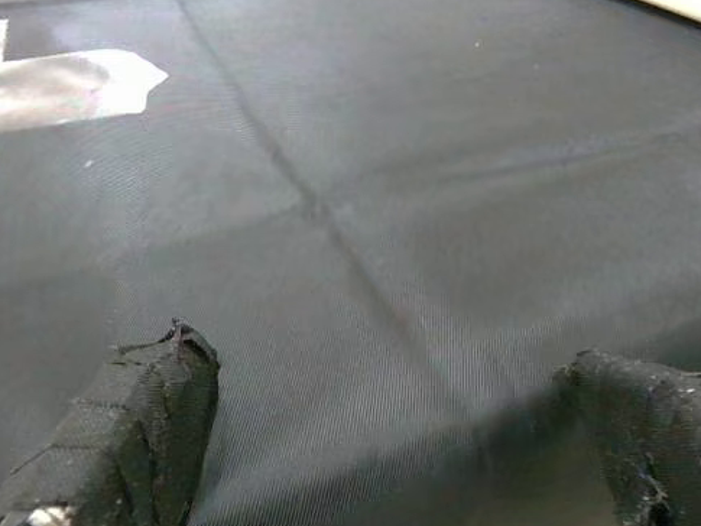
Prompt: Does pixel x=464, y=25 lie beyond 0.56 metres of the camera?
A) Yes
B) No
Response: B

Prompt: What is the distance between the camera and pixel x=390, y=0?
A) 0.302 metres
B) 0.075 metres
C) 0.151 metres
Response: A

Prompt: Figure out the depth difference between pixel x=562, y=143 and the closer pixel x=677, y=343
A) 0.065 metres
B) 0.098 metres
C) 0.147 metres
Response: A

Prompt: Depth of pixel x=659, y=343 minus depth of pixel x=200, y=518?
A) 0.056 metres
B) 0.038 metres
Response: B

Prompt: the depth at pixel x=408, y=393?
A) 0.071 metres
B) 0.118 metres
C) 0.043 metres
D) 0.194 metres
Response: B

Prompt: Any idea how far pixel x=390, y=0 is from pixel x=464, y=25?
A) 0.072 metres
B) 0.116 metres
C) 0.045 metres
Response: C

